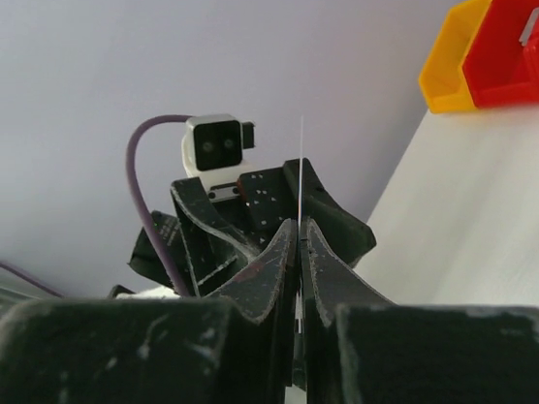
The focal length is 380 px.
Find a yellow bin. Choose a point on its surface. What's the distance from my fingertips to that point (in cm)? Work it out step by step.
Where the fingertips would meet: pixel (300, 226), depth ≈ 14.9 cm
Yellow bin: pixel (442, 81), depth ≈ 65.3 cm
Ahead = object depth - fingertip depth = 65.3 - 14.9 = 50.4 cm
Right of the fingertips ≈ 23.2 cm
Down from the fingertips ≈ -18.1 cm
Straight-line distance = √(ahead² + right² + down²) = √(50.4² + 23.2² + (-18.1)²) = 58.4 cm
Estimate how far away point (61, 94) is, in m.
0.654
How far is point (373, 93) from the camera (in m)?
0.775
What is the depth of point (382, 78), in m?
0.773
